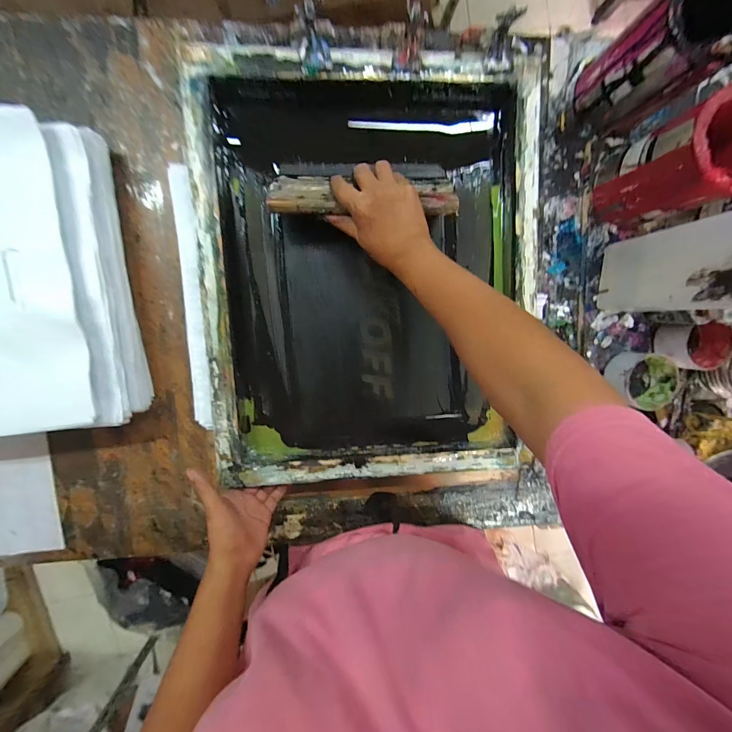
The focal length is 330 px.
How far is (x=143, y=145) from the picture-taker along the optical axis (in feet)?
1.481

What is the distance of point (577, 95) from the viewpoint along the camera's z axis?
476 millimetres

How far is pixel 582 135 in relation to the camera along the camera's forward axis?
1.622 ft

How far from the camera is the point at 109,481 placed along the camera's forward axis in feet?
1.641

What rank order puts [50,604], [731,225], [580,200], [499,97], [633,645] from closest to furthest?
[633,645]
[731,225]
[499,97]
[580,200]
[50,604]

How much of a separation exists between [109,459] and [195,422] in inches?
5.35

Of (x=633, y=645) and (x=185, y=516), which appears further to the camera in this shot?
(x=185, y=516)

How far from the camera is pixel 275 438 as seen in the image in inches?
19.63

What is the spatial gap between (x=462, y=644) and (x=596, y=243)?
0.545 meters

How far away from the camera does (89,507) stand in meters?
0.501

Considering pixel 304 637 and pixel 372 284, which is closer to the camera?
pixel 304 637

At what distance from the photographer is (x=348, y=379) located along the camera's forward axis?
1.671ft

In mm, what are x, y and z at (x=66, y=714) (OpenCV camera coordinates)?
(-1074, 1249, 1194)

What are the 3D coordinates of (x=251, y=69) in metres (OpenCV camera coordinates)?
(-0.142, -0.368, 0.413)

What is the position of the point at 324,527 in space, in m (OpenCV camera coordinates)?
(-0.067, 0.260, 0.537)

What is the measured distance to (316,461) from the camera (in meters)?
0.475

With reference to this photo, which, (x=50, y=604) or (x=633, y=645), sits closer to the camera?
(x=633, y=645)

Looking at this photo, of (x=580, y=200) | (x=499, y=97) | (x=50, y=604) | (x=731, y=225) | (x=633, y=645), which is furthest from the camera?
(x=50, y=604)

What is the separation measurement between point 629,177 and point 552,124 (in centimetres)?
14.2

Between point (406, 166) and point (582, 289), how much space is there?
32.5 cm

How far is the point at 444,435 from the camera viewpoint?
1.718 ft

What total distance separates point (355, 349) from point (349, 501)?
0.812ft

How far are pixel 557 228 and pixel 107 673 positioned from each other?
2124 millimetres
